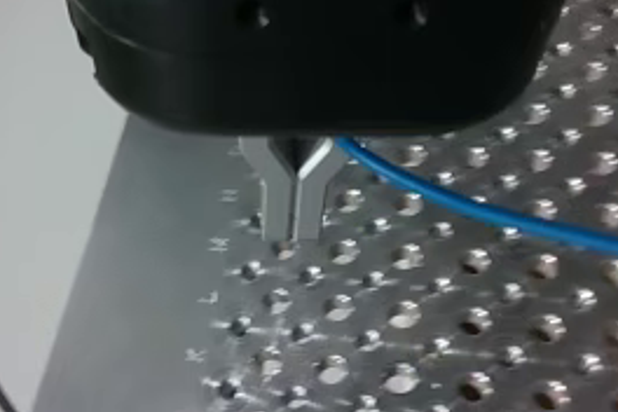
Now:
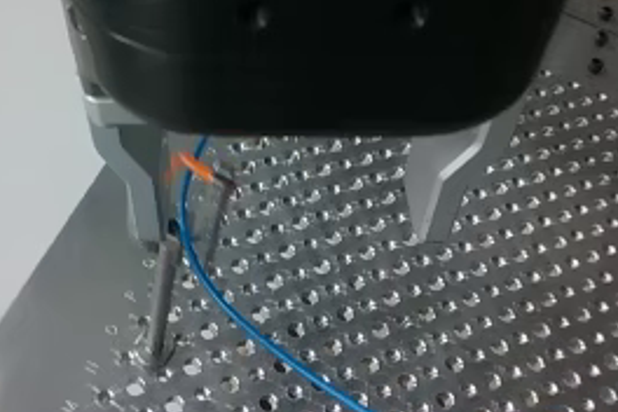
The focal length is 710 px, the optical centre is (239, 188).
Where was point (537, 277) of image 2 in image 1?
out of view
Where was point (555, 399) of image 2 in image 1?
out of view
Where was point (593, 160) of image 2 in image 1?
out of view
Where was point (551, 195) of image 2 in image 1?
out of view
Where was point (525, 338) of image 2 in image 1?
out of view
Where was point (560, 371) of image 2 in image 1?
out of view
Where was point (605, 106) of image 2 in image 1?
out of view
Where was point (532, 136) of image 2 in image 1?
out of view
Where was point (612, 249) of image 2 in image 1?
out of view
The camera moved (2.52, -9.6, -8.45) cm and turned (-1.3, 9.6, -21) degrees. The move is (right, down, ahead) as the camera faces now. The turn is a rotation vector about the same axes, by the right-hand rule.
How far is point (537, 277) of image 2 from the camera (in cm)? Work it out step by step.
Match in image 1: out of view, so can't triangulate
Depth ≈ 40.1 cm
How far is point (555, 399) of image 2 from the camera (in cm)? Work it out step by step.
Match in image 1: out of view, so can't triangulate
Depth ≈ 36.4 cm
